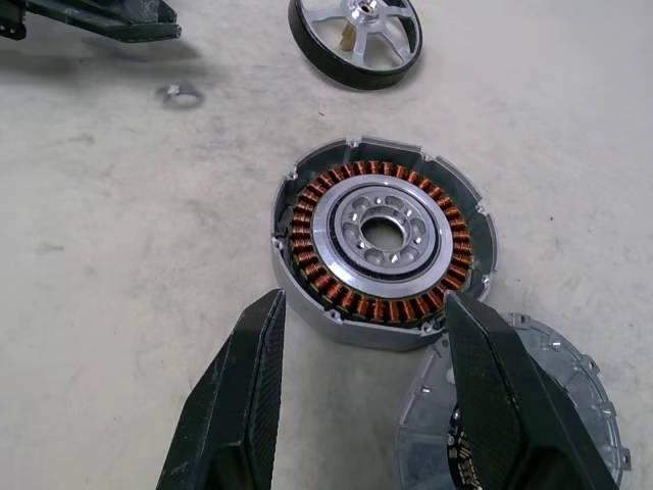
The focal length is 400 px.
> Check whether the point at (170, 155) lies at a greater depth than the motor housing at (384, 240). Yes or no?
yes
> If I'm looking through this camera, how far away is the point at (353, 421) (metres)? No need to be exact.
about 0.14 m
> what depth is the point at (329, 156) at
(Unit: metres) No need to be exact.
about 0.17 m
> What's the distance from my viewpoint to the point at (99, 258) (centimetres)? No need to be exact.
about 16 cm
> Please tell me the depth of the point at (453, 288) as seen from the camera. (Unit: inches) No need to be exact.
about 6 in
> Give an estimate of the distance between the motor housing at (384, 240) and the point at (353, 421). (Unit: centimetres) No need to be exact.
about 7 cm
